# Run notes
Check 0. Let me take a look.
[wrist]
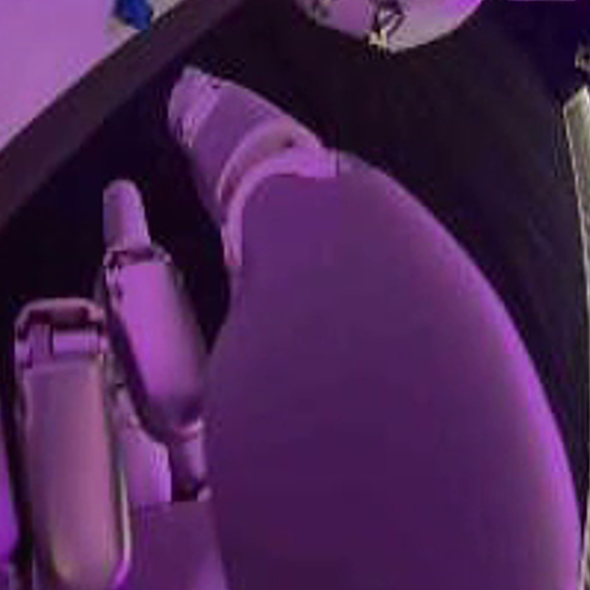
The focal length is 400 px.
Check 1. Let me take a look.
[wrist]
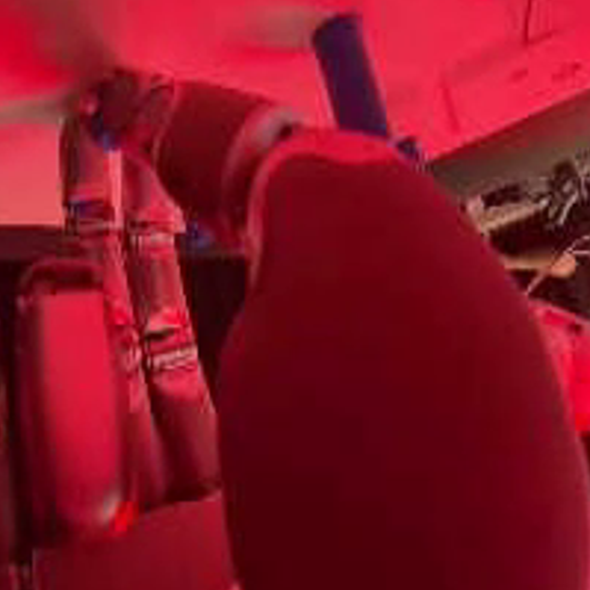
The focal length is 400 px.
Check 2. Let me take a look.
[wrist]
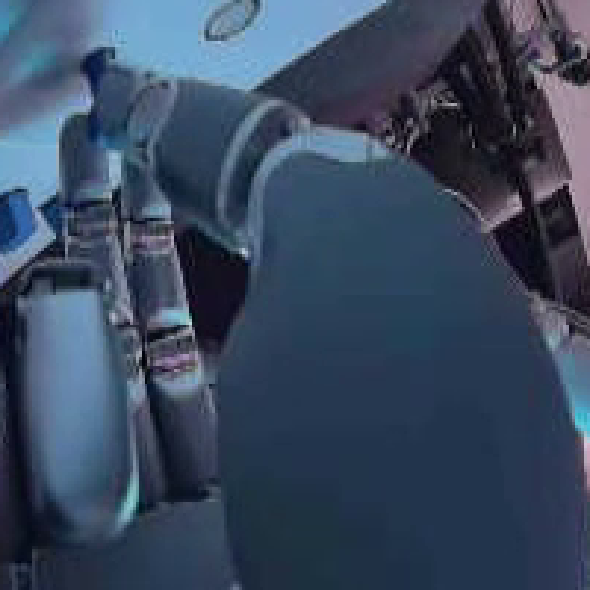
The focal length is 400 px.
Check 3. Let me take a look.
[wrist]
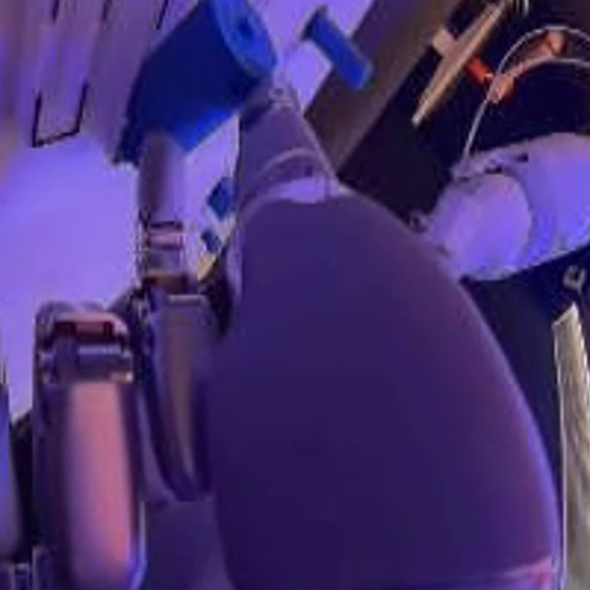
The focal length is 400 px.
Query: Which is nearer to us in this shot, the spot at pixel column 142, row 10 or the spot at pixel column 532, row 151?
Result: spot at pixel column 142, row 10
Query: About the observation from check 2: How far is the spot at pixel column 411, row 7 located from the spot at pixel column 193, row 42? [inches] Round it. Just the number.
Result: 7
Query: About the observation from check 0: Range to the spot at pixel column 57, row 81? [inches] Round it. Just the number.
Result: 8
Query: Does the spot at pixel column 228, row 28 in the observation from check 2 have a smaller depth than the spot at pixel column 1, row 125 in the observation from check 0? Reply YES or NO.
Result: YES
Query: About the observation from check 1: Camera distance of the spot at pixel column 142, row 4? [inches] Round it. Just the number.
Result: 4
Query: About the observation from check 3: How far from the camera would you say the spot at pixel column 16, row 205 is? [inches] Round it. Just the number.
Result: 5
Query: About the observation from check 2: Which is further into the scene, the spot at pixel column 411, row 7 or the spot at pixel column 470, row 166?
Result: spot at pixel column 470, row 166
